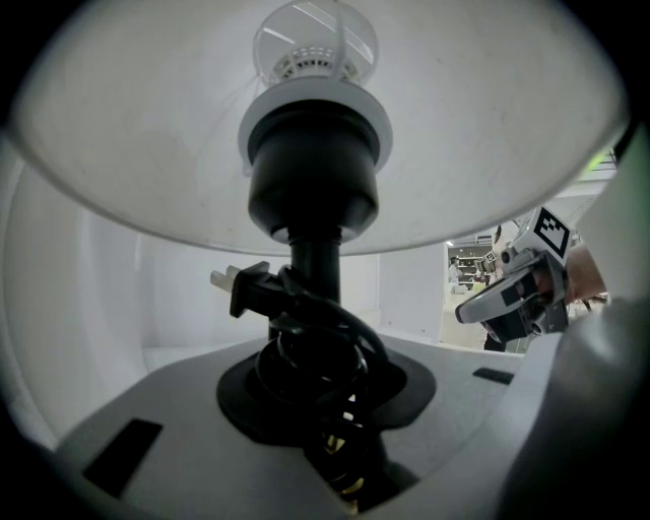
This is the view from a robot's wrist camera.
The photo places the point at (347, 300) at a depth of 0.470 m.
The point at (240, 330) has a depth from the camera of 0.273 m.
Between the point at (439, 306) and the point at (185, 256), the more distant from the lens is the point at (439, 306).
